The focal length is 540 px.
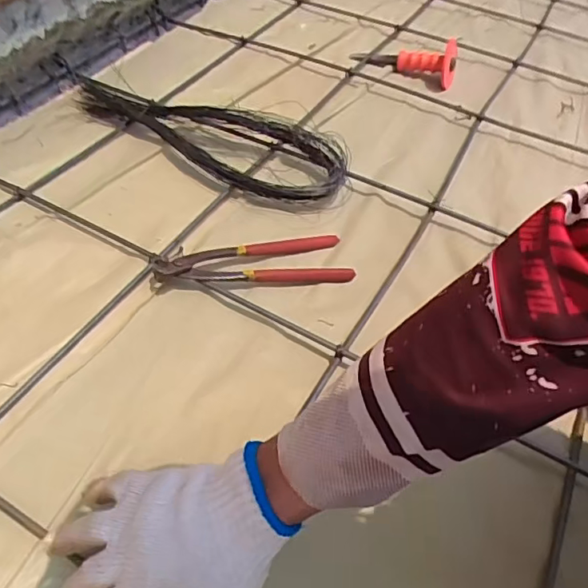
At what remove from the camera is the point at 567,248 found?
0.823ft

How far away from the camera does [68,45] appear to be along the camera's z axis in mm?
865

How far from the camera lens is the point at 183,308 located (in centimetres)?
57.1

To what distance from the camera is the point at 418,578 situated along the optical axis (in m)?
0.432

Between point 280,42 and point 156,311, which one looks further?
point 280,42

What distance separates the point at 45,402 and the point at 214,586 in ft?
0.807

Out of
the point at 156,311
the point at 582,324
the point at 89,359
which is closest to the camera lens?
the point at 582,324

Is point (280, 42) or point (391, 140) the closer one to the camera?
point (391, 140)

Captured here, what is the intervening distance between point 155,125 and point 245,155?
13.1cm

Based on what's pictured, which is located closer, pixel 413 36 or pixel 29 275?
pixel 29 275

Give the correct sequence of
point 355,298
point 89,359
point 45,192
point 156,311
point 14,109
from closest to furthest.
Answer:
point 89,359 → point 156,311 → point 355,298 → point 45,192 → point 14,109

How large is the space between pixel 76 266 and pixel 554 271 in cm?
51.6

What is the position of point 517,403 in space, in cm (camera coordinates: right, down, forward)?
(11.3, 5.6, 27.5)

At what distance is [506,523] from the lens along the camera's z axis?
18.02 inches

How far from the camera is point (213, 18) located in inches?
40.63

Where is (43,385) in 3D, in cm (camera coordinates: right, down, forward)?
(-23.0, 8.4, 49.5)

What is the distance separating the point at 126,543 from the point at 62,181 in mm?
506

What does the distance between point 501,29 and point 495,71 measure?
0.181 metres

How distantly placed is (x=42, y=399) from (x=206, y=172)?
363 mm

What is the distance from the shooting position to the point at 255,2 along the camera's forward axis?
1.075 meters

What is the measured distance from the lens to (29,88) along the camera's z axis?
79.4 cm

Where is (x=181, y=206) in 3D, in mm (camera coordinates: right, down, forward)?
(-145, -113, 699)

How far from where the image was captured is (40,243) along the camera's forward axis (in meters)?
0.624
